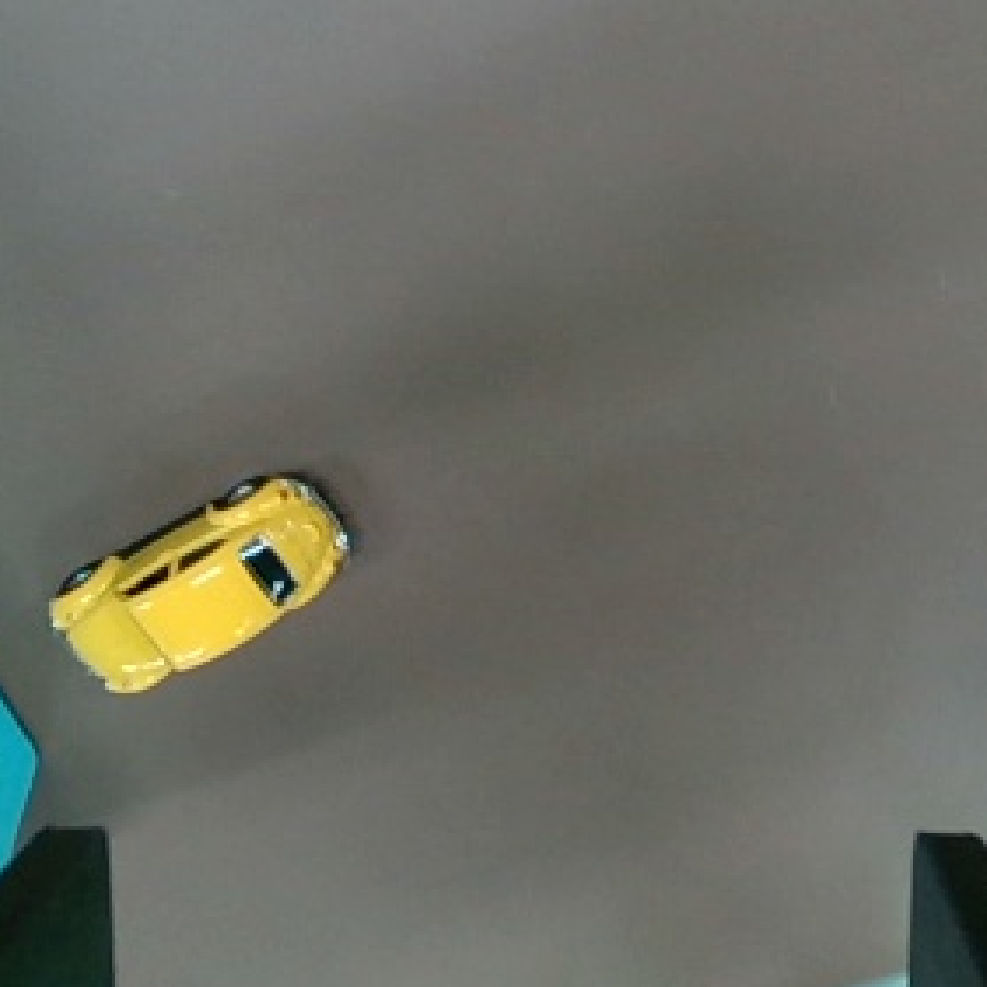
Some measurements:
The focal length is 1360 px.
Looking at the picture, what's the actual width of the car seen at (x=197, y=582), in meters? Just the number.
0.048
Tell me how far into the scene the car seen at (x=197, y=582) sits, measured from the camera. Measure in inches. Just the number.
17.4
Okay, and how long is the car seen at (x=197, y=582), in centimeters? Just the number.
9.9
